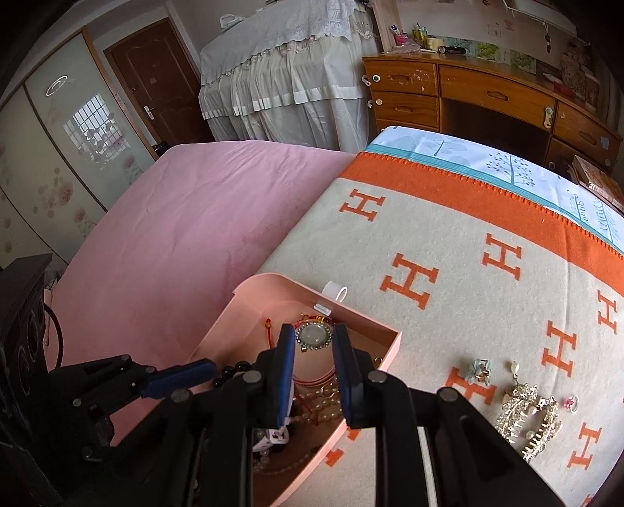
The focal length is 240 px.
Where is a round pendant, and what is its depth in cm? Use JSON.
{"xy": [312, 335], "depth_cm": 19.6}
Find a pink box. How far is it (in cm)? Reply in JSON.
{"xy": [237, 337], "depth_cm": 20.7}
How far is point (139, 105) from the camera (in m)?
1.693
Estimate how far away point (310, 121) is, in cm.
111.5
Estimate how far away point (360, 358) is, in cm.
9.1
